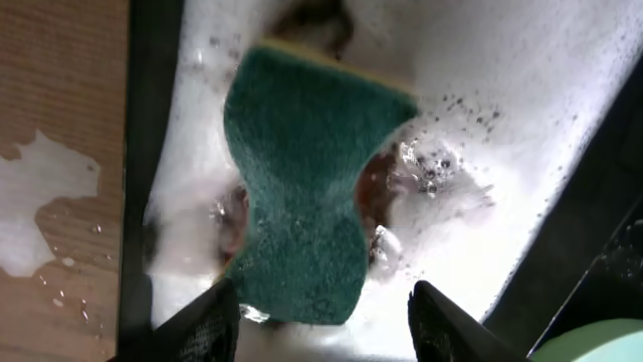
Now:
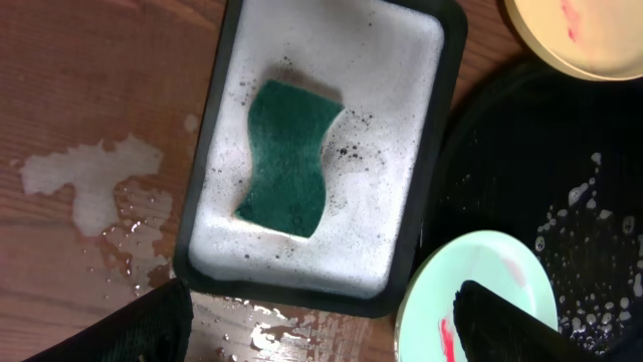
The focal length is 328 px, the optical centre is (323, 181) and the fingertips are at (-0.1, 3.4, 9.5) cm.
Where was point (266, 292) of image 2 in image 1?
out of view
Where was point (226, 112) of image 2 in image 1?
[187, 107]
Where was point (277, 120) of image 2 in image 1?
[277, 138]
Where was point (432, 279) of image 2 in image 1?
out of view
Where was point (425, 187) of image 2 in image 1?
[576, 246]
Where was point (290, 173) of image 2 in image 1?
[304, 238]
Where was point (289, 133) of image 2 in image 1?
[301, 167]
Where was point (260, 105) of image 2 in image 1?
[241, 105]
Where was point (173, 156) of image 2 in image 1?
[116, 170]
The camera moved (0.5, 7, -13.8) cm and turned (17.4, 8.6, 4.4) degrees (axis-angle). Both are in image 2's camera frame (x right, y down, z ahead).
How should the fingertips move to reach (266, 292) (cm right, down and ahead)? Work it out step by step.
Same point in image 1: out of view, so can't triangulate
Depth: about 27.4 cm
Right of the camera = (x - centre x) * depth / focal length = (266 - 323) * 27.4 / 328 = -4.8 cm
Down from the camera = (y - centre y) * depth / focal length = (292 - 181) * 27.4 / 328 = 9.3 cm
From the fingertips = (right, down, depth) - fingertips = (-4.8, 9.3, 27.4) - (-0.1, 3.4, 9.5) = (-4.7, 5.9, 17.9) cm
Would the fingertips close on that exact spot? no
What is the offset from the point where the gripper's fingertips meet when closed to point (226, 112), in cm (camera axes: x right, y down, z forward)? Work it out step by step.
Same point in image 1: (187, 107)
Lens distortion: small
With the camera's turn undone = (187, 107) rotated by (-17.4, -8.6, -4.4) degrees = (126, 219)
Parallax in y = 219 - 112 = 107 px
Pixels from centre = 219 - 181 = 38 px
Depth = (focal length * move down - pixels from centre * move ahead) / parallax = (328 * 7 - 38 * (-13.8)) / 107 = (2296 - (-524.4)) / 107 = 2820.4 / 107 = 26.4 cm
Right of the camera = (x - centre x) * depth / focal length = (226 - 323) * 26.4 / 328 = -7.8 cm
Down from the camera = (y - centre y) * depth / focal length = (112 - 181) * 26.4 / 328 = -5.6 cm
From the fingertips = (right, down, depth) - fingertips = (-7.8, -5.6, 26.4) - (-0.1, 3.4, 9.5) = (-7.7, -9.0, 16.9) cm
Would the fingertips close on that exact spot? no
